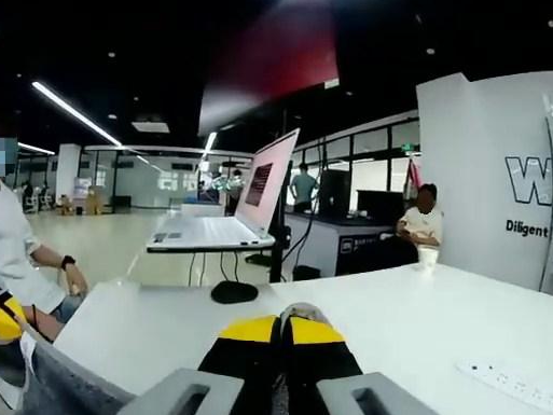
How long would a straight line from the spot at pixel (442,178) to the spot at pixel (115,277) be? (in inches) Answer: Looks like 154.8 inches.
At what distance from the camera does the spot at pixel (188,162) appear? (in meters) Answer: Close to 5.726 meters.
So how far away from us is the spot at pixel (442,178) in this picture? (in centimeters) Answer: Depth: 208.2 centimeters.
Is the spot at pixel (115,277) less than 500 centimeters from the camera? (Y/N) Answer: Y
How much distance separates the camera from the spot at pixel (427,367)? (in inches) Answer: 8.4 inches from the camera.
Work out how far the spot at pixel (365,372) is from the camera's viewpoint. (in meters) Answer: Close to 0.230 meters.
